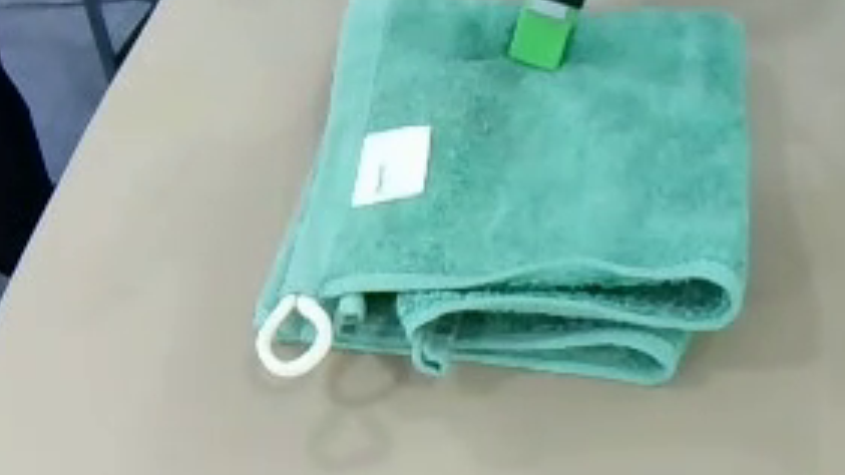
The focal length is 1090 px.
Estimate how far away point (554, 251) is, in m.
0.386
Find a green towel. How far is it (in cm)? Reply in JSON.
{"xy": [572, 235], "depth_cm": 39.2}
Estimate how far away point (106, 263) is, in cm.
44.0
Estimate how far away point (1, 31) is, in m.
1.837
